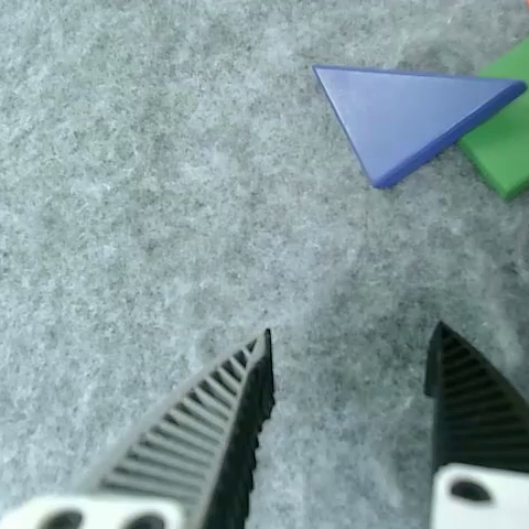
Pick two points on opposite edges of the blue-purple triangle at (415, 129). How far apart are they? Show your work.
Physical span: about 2.8 cm
Edges: (413, 171), (420, 73)
Span in pixels = sqrt((420 - 413)^2 + (171 - 73)^2) = 98 px
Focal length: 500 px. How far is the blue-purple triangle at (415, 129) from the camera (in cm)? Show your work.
Distance = focal length * physical span / span in pixels = 500 * 2.8 / 98 = 14.3 cm
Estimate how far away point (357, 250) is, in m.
0.155
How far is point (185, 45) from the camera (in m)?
0.189
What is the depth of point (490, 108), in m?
0.131
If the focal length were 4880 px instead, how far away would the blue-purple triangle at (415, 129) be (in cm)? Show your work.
Distance = focal length * physical span / span in pixels = 4880 * 2.8 / 98 = 139.4 cm
